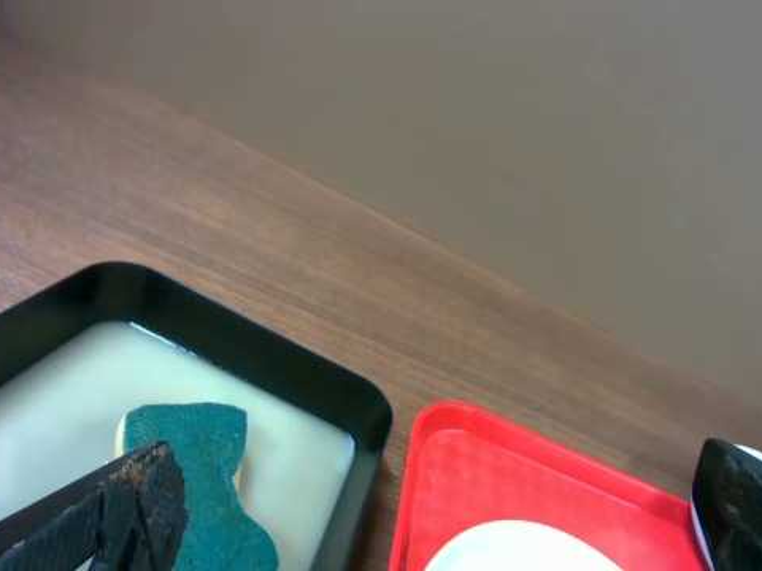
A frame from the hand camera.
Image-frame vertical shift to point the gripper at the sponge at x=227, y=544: Down
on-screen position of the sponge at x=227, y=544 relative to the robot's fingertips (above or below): Below
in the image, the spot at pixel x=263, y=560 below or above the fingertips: Below
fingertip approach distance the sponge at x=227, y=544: 6 cm
